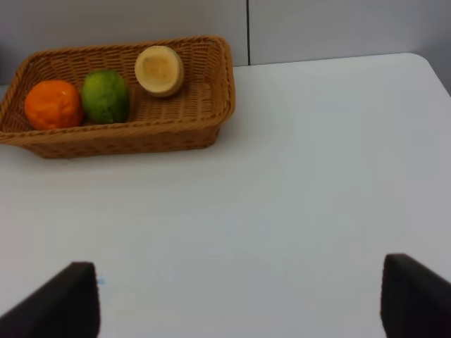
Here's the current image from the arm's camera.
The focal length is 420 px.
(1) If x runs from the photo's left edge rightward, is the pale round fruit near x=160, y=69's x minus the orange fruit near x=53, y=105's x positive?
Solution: yes
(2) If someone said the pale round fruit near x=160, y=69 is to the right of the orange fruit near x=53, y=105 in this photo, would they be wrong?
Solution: no
